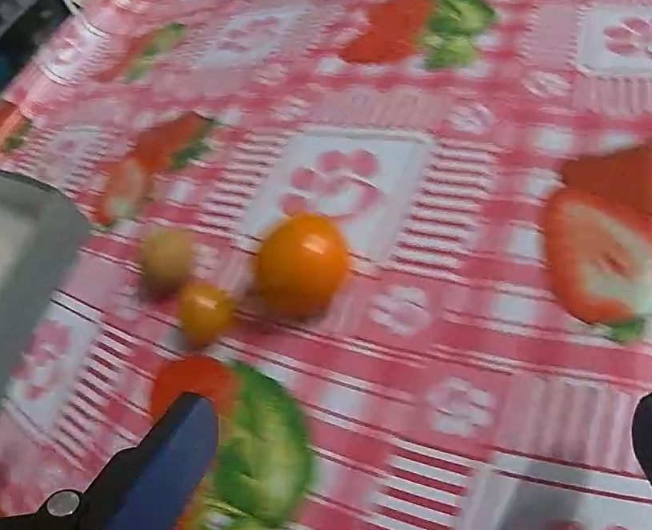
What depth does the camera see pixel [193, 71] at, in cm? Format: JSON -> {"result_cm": 32.3}
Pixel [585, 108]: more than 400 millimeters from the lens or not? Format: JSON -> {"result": false}
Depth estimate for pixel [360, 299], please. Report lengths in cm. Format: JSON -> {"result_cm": 17.7}
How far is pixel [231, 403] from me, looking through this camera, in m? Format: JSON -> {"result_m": 0.176}
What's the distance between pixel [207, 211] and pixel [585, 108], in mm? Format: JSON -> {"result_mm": 181}
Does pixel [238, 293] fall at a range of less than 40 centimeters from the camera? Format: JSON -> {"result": true}
